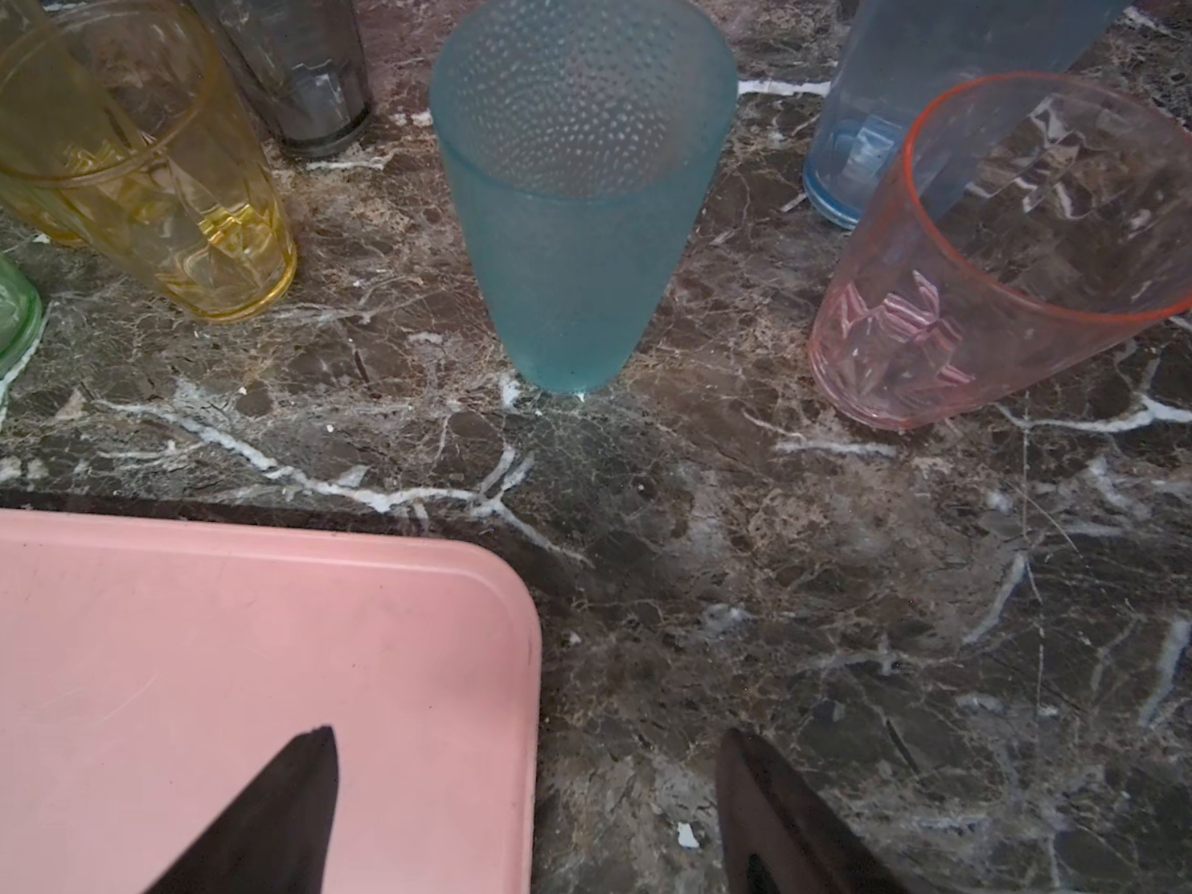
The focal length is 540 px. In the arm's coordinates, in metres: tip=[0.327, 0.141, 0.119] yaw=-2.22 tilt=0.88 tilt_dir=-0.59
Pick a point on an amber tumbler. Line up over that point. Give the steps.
Amber tumbler: at (108, 116)
Going straight down, the gripper lands at: (537, 736)
Offset right in the image ≈ -0.169 m
Offset up in the image ≈ 0.216 m
Image right, in the arm's axes = (cos(yaw), sin(yaw)) = (cos(-2.22), sin(-2.22)) = (-0.605, -0.797)
Image up, in the arm's axes = (-sin(yaw), cos(yaw)) = (0.797, -0.605)
Move = offset right * image right + offset up * image up = -0.169 * (-0.605, -0.797) + 0.216 * (0.797, -0.605) = (0.274, 0.004) m
Target = tip + move = (0.327, 0.141) + (0.274, 0.004) = (0.601, 0.145) m
Distance to move = sqrt(0.274^2 + 0.004^2) = 0.274 m
Lined up to begin with (within 0.02 m)? 0.274 >= 0.02, so no
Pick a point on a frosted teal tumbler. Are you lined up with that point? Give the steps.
Frosted teal tumbler: at (585, 79)
Going straight down, the gripper lands at: (537, 736)
Offset right in the image ≈ 0.021 m
Offset up in the image ≈ 0.168 m
Image right, in the arm's axes = (cos(yaw), sin(yaw)) = (cos(-2.22), sin(-2.22)) = (-0.605, -0.797)
Image up, in the arm's axes = (-sin(yaw), cos(yaw)) = (0.797, -0.605)
Move = offset right * image right + offset up * image up = 0.021 * (-0.605, -0.797) + 0.168 * (0.797, -0.605) = (0.121, -0.118) m
Target = tip + move = (0.327, 0.141) + (0.121, -0.118) = (0.448, 0.023) m
Distance to move = sqrt(0.121^2 + (-0.118)^2) = 0.169 m
Lined up (within 0.02 m)? 0.169 >= 0.02, so no
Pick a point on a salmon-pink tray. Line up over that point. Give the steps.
Salmon-pink tray: at (43, 682)
Going straight down, the gripper lands at: (537, 736)
Offset right in the image ≈ -0.187 m
Offset up in the image ≈ 0.019 m
Image right, in the arm's axes = (cos(yaw), sin(yaw)) = (cos(-2.22), sin(-2.22)) = (-0.605, -0.797)
Image up, in the arm's axes = (-sin(yaw), cos(yaw)) = (0.797, -0.605)
Move = offset right * image right + offset up * image up = -0.187 * (-0.605, -0.797) + 0.019 * (0.797, -0.605) = (0.128, 0.138) m
Target = tip + move = (0.327, 0.141) + (0.128, 0.138) = (0.455, 0.279) m
Distance to move = sqrt(0.128^2 + 0.138^2) = 0.188 m
Lined up to begin with (within 0.02 m)? 0.188 >= 0.02, so no
